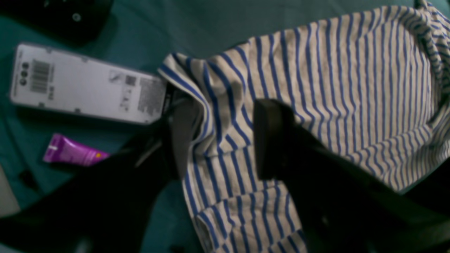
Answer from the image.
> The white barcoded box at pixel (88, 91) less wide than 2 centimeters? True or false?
False
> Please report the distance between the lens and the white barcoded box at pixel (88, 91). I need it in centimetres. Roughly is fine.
16
